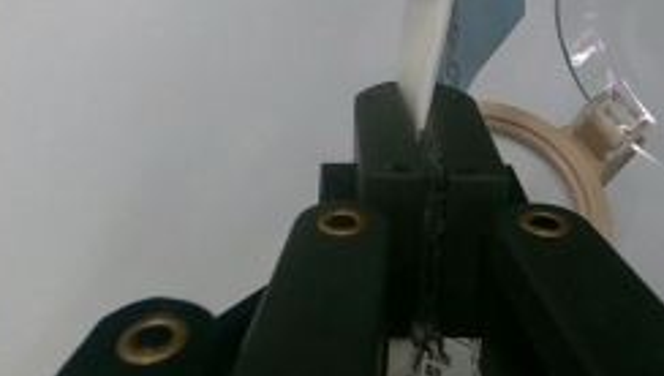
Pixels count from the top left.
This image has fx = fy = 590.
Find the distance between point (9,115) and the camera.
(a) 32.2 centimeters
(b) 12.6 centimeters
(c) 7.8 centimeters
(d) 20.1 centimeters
(a)

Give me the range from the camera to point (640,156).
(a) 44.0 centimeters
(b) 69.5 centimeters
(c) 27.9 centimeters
(c)

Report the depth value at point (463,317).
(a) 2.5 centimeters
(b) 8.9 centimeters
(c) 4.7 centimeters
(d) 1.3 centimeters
(b)

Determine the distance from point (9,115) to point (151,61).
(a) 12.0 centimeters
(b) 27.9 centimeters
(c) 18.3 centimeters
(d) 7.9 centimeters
(d)

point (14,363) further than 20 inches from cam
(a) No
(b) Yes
(a)

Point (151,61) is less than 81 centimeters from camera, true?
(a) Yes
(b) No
(a)

